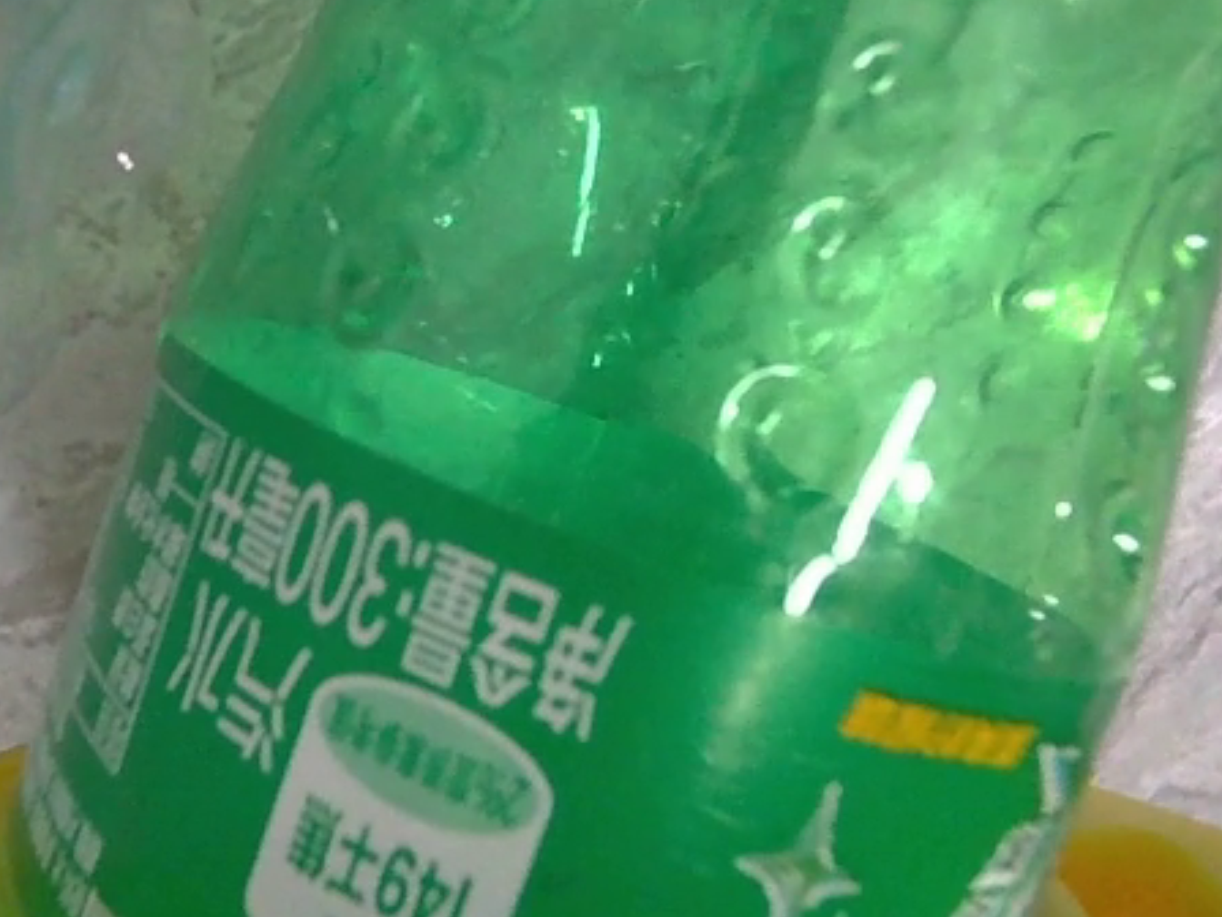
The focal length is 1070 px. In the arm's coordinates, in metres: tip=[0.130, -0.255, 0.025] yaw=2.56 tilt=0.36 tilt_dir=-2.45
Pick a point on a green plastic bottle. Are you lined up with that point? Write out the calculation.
Green plastic bottle: at (664, 287)
Going straight down, the gripper lands at: (460, 745)
Offset right in the image ≈ 0.007 m
Offset up in the image ≈ 0.044 m
Image right, in the arm's axes = (cos(yaw), sin(yaw)) = (cos(2.56), sin(2.56)) = (-0.836, 0.549)
Image up, in the arm's axes = (-sin(yaw), cos(yaw)) = (-0.549, -0.836)
Move = offset right × image right + offset up × image up = 0.007 × (-0.836, 0.549) + 0.044 × (-0.549, -0.836) = (-0.030, -0.033) m
New position = tip + move = (0.130, -0.255) + (-0.030, -0.033) = (0.100, -0.288) m
Length of the move = √((-0.030)² + (-0.033)²) = 0.045 m
Lined up (within 0.02 m)? 0.045 ≥ 0.02, so no
